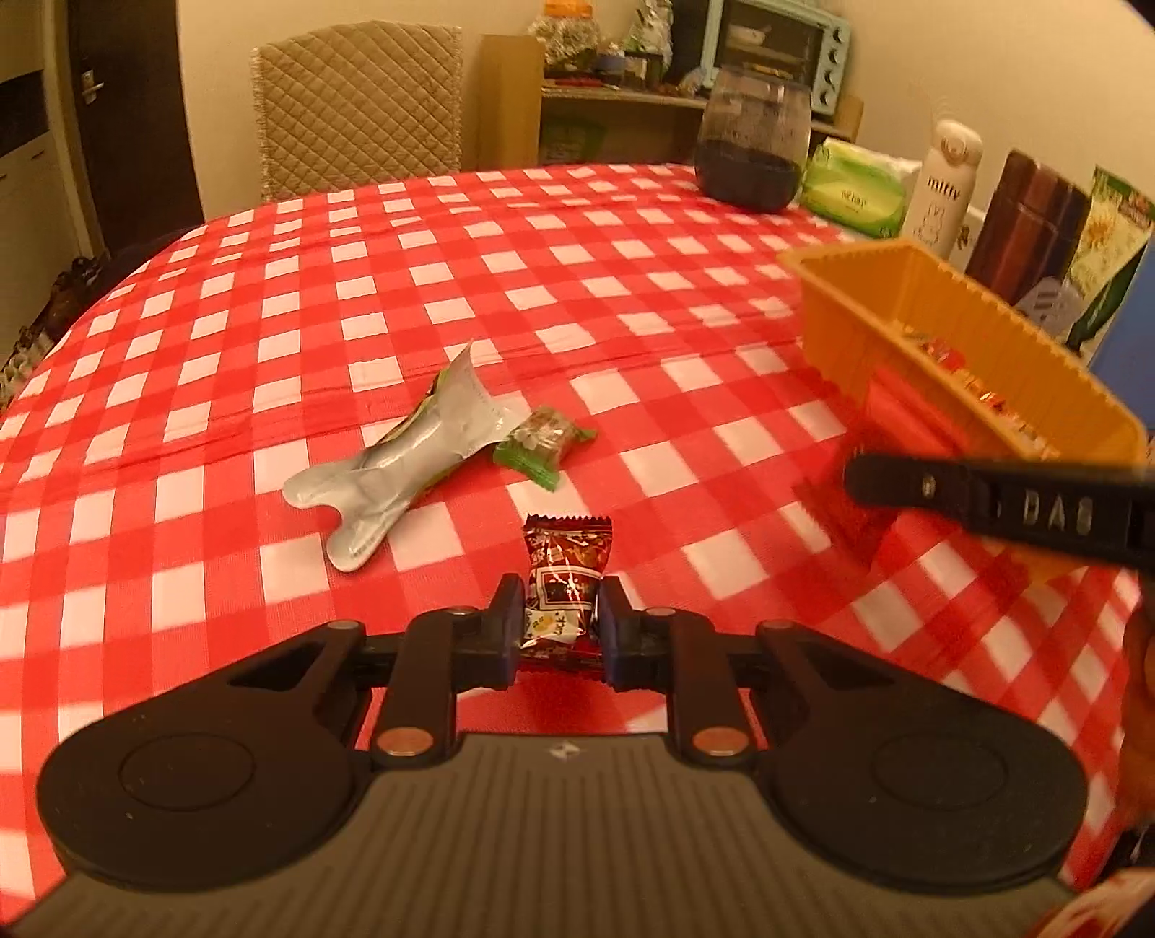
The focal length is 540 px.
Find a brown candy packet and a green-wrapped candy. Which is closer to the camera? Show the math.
Brown candy packet: at (567, 578), depth ≈ 14.4 cm
Green-wrapped candy: at (546, 444), depth ≈ 23.0 cm
Comparison: 14.4 < 23.0
Answer: brown candy packet
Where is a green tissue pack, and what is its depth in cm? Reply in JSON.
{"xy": [856, 192], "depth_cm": 53.7}
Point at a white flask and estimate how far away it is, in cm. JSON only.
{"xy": [943, 188], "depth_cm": 41.7}
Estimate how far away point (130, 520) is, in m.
0.191
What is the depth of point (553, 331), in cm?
31.4
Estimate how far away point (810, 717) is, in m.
0.061
